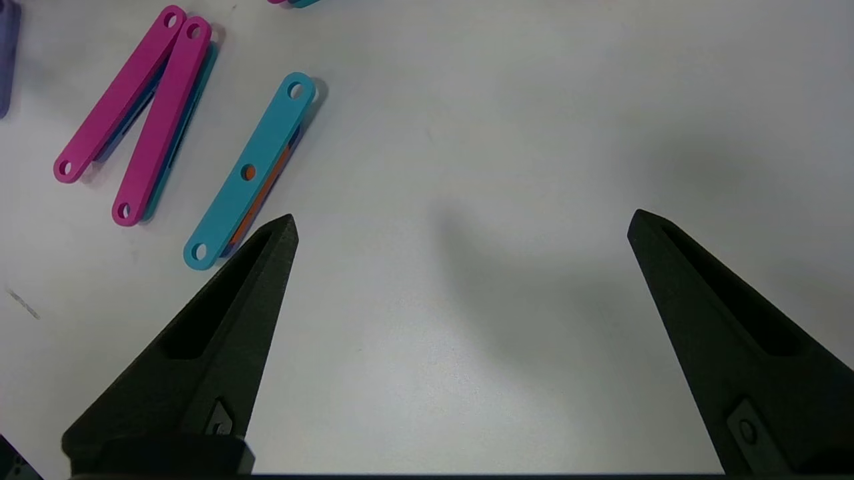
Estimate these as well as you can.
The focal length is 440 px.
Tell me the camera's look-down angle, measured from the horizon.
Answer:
73 degrees
